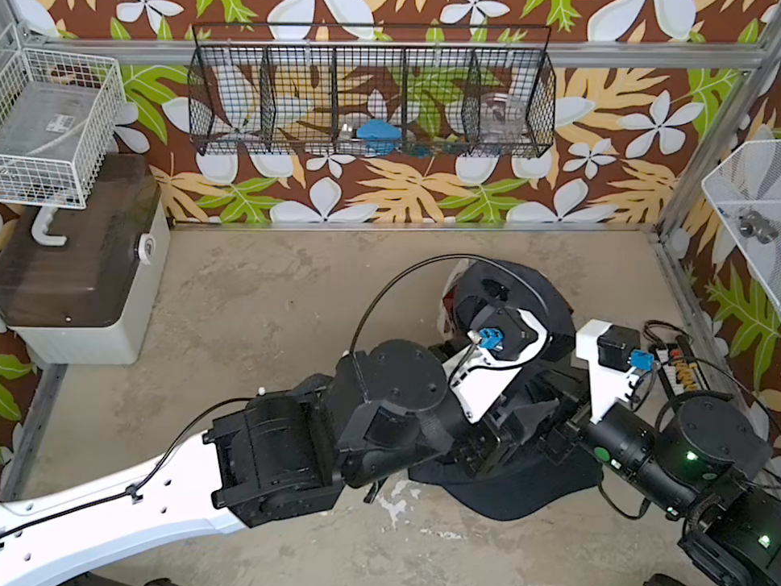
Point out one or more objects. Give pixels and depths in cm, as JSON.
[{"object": "white box with brown lid", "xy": [72, 284], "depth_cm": 93.6}]
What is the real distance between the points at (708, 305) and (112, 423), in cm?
111.3
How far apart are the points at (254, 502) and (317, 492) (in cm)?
4.4
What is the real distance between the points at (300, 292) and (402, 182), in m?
0.302
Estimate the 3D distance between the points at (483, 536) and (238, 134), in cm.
80.2
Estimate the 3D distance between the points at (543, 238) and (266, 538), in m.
0.785
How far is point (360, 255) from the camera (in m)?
1.195
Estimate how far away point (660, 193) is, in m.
1.206
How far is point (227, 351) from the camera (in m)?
1.046
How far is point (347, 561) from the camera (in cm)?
83.0
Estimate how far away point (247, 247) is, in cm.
120.6
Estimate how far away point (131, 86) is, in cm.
102.0
